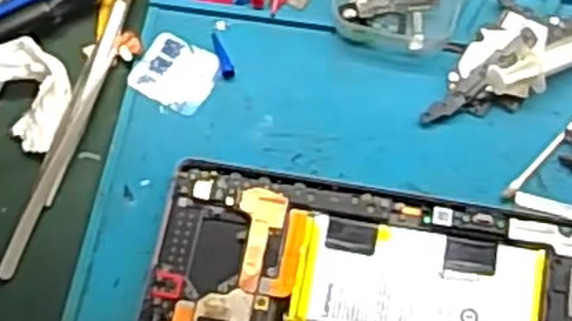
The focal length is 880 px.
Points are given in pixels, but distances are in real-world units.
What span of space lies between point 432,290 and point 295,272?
0.203 ft

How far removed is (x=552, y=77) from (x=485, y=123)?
0.145 ft

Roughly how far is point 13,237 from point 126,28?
4.87 inches

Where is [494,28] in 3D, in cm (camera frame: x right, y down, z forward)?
(10.4, -6.6, 45.0)

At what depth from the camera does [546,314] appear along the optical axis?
392 mm

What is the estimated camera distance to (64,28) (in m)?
0.462

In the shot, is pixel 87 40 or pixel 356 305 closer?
pixel 356 305

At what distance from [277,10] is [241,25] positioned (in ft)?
0.066

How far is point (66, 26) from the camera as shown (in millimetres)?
462

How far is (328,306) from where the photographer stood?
39.4 cm

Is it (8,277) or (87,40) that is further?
(87,40)

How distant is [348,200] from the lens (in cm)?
41.7

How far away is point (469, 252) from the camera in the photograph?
1.320ft

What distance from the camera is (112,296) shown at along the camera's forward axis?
1.322ft

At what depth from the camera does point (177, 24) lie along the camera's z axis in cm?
46.2

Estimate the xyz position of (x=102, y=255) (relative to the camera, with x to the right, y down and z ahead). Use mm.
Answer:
(-86, 45, 412)

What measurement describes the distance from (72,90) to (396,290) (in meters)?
0.189

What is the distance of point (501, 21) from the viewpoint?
17.79 inches

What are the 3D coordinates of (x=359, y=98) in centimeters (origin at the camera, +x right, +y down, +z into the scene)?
(3.6, -3.1, 44.4)

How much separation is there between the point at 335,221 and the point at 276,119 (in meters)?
0.064

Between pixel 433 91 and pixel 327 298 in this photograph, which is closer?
pixel 327 298
